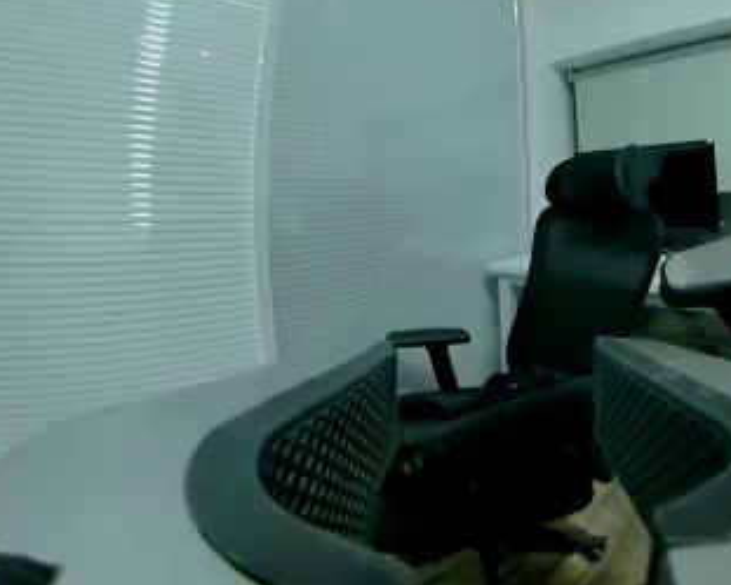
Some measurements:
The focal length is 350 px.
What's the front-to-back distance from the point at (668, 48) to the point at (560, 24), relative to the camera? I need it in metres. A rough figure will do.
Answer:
0.4 metres
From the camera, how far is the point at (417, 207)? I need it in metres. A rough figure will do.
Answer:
1.3 metres
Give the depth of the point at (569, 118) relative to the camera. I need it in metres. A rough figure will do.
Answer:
1.8 metres
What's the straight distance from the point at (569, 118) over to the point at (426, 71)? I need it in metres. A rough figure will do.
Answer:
1.2 metres
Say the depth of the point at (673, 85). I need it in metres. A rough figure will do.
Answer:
1.2 metres
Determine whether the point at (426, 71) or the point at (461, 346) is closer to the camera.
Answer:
the point at (426, 71)
